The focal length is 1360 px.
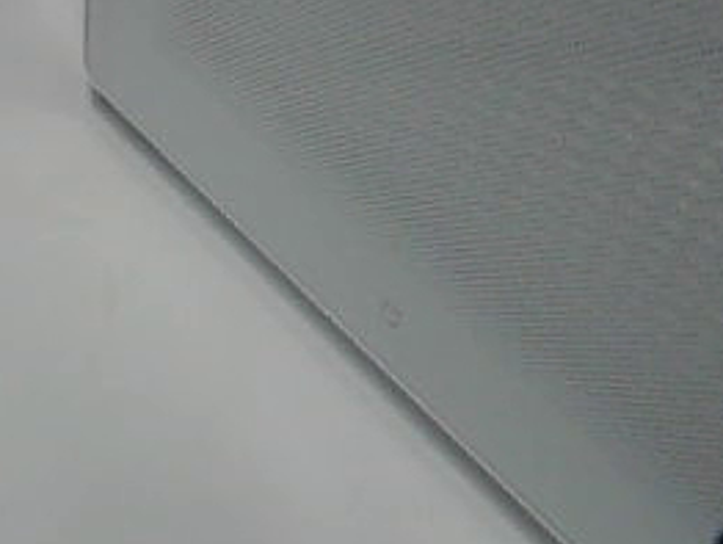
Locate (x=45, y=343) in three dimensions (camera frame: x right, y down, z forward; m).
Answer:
(-0.111, 0.025, 0.470)

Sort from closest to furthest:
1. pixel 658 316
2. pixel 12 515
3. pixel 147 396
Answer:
pixel 658 316 → pixel 12 515 → pixel 147 396

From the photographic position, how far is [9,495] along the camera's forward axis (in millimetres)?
424

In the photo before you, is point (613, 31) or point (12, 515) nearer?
point (613, 31)

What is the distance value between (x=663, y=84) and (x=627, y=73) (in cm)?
1.0

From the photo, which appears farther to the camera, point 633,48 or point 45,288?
point 45,288

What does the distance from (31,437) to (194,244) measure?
10.9cm

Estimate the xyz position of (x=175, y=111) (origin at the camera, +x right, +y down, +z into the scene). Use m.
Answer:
(-0.070, -0.061, 0.513)

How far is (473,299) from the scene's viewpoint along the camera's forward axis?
420 mm

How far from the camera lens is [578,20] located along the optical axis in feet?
1.133

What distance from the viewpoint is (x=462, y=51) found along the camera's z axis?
381 mm

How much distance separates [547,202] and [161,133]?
19.9 centimetres

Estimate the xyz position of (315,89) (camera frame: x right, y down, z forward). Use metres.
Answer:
(-0.015, -0.058, 0.438)

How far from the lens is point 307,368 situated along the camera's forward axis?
0.482 meters

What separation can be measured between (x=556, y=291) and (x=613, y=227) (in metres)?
0.034

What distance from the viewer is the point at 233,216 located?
0.512 meters

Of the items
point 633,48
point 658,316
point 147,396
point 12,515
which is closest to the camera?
point 633,48

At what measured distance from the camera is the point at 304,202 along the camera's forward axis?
470 mm

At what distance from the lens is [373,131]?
1.389ft

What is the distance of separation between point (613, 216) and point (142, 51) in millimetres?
221

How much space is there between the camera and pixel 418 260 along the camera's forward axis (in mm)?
433

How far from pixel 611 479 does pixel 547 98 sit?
0.115 m

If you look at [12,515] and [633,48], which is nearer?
[633,48]
